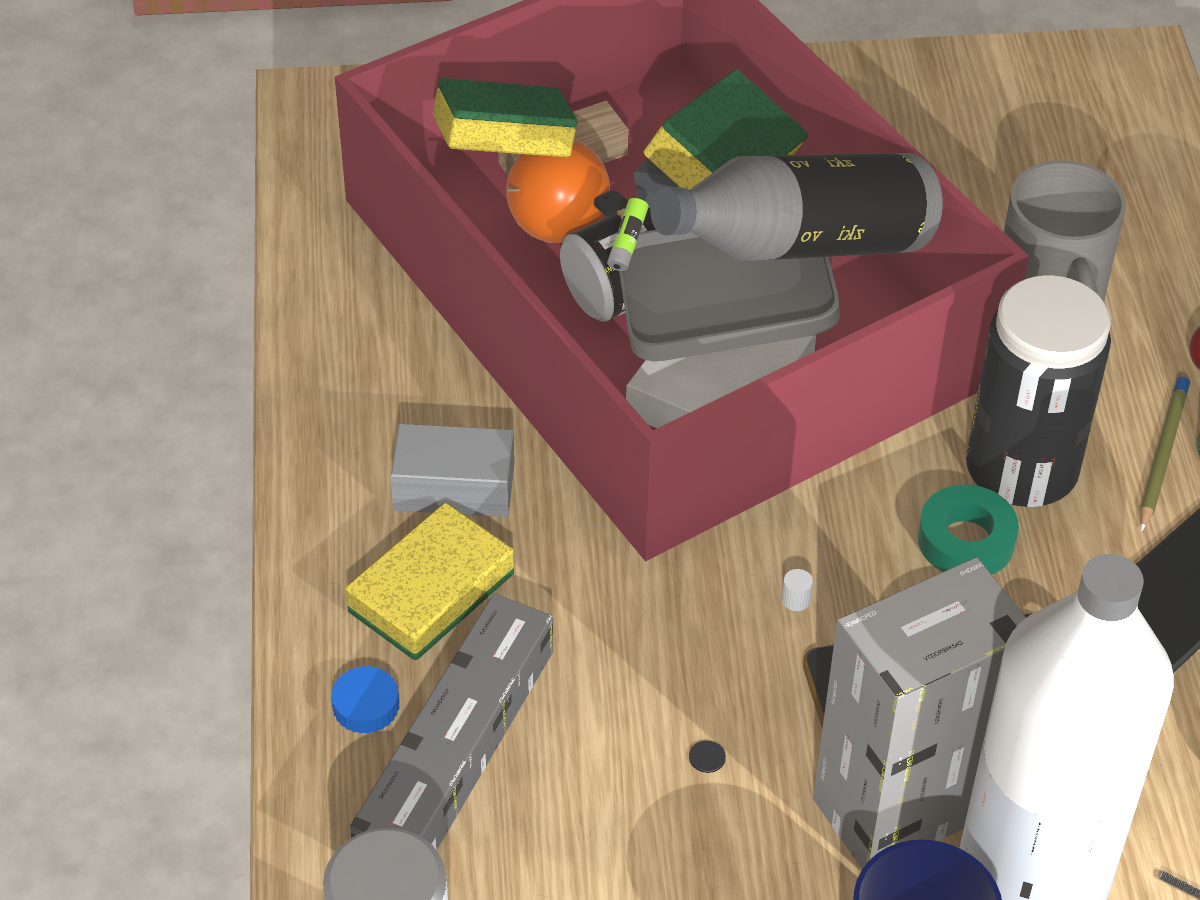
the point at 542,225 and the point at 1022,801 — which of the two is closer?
the point at 1022,801

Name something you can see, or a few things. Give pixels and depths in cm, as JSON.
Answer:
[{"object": "coin", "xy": [707, 756], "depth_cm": 153.8}, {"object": "sponge", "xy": [430, 580], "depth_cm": 159.4}]

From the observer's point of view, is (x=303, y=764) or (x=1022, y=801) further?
(x=303, y=764)

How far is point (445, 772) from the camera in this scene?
1484 mm

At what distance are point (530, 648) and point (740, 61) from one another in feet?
1.788

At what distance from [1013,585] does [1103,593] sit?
39.5 cm

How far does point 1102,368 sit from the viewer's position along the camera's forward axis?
62.39 inches

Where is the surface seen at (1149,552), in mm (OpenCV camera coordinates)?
(358, 67, 1639)

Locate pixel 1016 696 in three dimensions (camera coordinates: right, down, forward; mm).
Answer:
(213, 126, 1288)

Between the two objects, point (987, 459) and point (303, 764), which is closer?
point (303, 764)

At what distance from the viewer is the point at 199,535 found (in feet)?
8.463

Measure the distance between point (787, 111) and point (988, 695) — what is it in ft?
1.936

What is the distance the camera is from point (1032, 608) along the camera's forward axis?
5.304 feet

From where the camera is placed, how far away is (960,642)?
137.2cm

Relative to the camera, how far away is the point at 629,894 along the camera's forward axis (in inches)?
58.18

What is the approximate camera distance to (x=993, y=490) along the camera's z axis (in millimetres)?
1664

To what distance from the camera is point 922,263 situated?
5.788ft

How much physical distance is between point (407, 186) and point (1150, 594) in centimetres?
57.0
